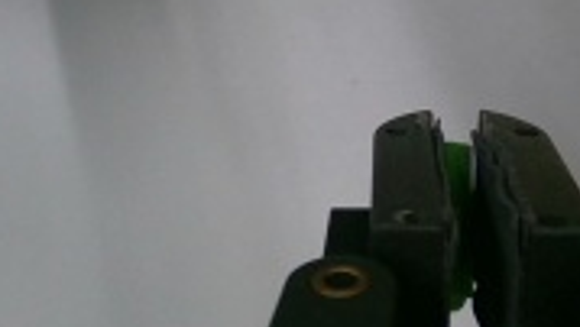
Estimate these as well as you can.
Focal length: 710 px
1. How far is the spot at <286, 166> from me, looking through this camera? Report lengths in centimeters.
22.3 cm
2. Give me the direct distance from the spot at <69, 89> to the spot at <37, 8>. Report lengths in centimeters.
4.0 cm
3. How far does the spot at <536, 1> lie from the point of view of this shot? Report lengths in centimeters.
22.0 cm
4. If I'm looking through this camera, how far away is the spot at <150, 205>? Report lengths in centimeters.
23.1 cm
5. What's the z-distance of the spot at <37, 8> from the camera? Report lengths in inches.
10.7 in
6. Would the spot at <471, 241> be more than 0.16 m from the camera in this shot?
no
